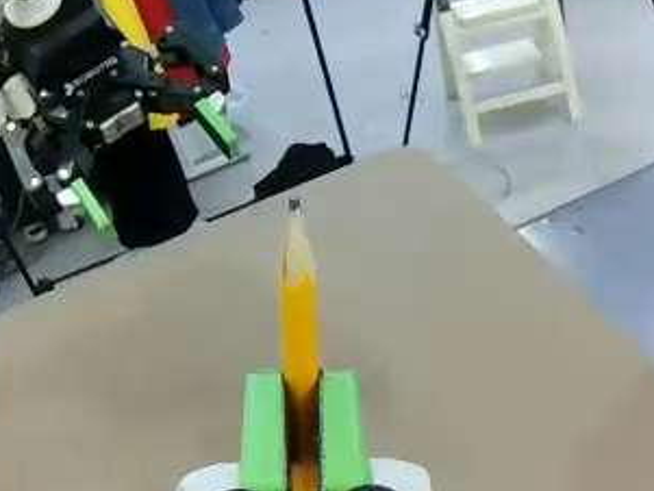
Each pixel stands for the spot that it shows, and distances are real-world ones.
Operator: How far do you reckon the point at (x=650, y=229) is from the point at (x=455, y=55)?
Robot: 3.2 ft
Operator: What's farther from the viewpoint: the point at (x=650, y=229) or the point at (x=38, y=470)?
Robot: The point at (x=650, y=229)
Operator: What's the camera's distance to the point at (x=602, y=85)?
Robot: 9.8 ft
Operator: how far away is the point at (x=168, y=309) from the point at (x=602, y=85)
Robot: 8.4 ft
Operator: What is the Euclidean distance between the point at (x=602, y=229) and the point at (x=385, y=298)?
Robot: 5.6 ft
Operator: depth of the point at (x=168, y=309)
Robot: 2.8 ft
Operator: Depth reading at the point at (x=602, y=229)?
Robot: 7.5 ft
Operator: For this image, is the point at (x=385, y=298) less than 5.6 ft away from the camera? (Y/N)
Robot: Y
